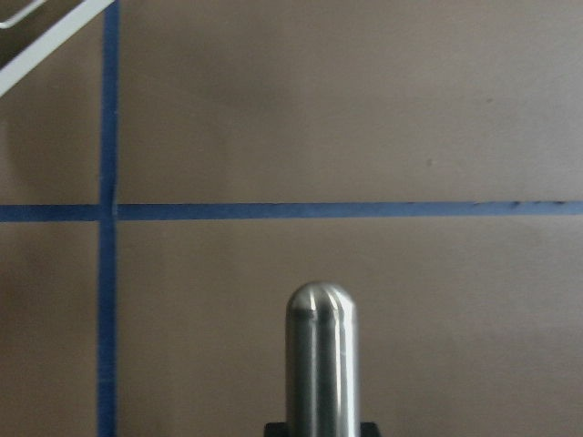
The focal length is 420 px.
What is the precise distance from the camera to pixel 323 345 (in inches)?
6.31

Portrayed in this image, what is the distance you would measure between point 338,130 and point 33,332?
21.4 centimetres

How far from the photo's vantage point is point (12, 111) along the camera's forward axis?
0.249 metres

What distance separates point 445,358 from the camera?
258 millimetres

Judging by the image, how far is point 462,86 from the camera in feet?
0.994

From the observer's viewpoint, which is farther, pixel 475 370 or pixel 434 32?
pixel 434 32

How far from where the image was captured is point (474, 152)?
292 mm

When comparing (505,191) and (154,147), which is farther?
(505,191)

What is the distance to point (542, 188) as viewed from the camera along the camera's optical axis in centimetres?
29.4

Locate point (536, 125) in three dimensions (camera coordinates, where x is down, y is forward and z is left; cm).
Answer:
(-6.9, 30.5, -17.7)

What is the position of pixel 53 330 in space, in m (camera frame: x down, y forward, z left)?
(0.059, 0.228, 0.129)

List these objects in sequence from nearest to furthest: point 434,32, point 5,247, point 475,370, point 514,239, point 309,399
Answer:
point 309,399
point 5,247
point 475,370
point 514,239
point 434,32

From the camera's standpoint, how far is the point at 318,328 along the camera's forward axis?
166 mm

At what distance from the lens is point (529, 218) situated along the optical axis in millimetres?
288

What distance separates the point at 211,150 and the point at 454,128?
6.55 inches

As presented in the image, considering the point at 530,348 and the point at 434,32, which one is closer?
the point at 530,348

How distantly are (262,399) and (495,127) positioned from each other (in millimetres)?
239

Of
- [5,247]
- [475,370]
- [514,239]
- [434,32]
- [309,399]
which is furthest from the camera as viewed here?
[434,32]

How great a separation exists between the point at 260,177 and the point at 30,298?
14.5cm

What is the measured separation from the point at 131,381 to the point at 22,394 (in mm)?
55

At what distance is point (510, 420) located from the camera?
0.837ft

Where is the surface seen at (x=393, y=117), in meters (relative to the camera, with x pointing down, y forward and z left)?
(-0.070, 0.288, -0.069)

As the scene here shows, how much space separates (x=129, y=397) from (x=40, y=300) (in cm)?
7.2
